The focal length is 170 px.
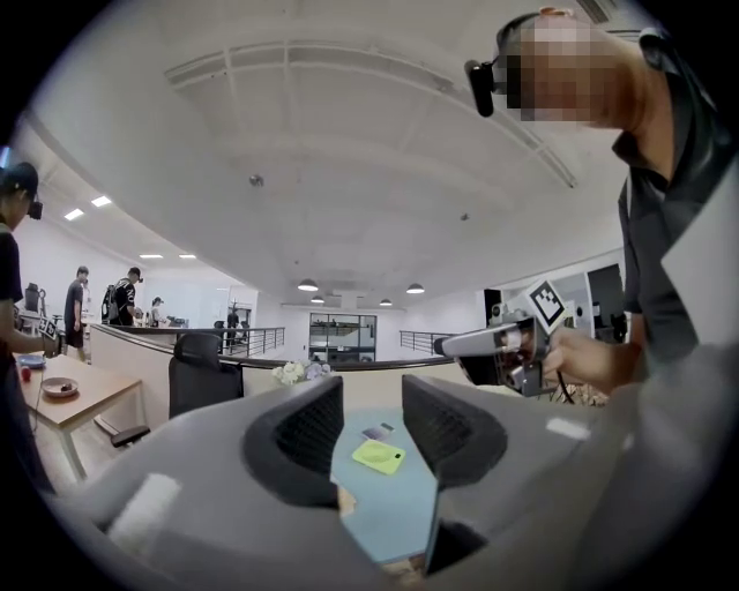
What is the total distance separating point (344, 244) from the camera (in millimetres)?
4180

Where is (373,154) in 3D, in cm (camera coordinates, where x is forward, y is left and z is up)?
(207.9, -2.1, 195.2)

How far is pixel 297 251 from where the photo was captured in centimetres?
437.5

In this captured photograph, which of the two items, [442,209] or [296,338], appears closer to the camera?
[442,209]

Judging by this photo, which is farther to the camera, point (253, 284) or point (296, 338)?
point (296, 338)

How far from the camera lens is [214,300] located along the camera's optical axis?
4.04 metres

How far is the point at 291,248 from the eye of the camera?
425.1 cm

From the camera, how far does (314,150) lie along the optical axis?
1.95m

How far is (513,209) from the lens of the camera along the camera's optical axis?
2.82 meters

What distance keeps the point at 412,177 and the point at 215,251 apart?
3513 millimetres

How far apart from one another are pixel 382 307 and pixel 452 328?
3646 millimetres

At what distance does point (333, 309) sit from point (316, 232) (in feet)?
15.32

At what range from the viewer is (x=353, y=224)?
3522 millimetres

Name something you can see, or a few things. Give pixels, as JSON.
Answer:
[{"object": "table", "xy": [388, 508]}]

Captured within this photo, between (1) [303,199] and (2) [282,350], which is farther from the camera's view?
(2) [282,350]

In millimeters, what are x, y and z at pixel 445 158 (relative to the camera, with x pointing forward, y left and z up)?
(2069, -1071, 1957)

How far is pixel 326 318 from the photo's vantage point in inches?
303.06

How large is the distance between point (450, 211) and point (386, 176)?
1.54 metres
